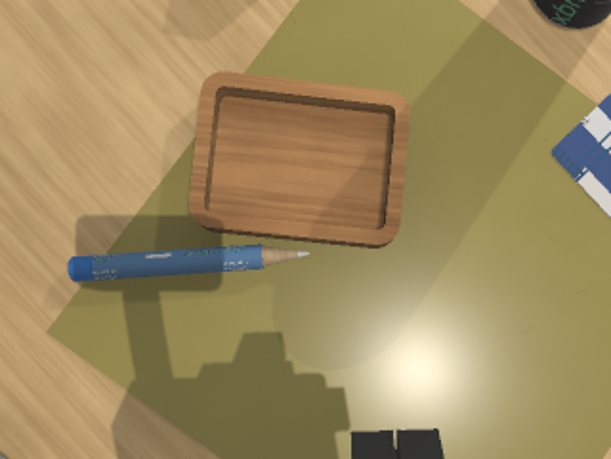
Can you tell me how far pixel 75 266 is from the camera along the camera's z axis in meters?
0.33

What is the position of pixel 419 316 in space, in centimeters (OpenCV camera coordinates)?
(6.2, 4.8, 33.8)

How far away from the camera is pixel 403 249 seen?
1.128 feet

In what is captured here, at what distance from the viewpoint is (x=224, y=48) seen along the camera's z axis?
364 mm

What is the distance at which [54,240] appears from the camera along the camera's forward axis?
350 mm

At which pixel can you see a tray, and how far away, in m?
(298, 159), 0.350 m

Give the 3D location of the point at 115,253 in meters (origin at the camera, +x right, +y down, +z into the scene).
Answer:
(-0.100, 0.014, 0.348)

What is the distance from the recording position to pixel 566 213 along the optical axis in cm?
34.5

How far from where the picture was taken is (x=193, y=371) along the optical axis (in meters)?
0.34

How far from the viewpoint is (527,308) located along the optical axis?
1.106 feet

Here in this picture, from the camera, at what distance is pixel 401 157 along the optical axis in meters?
0.33

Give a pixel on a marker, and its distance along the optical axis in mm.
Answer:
(178, 262), 333 mm
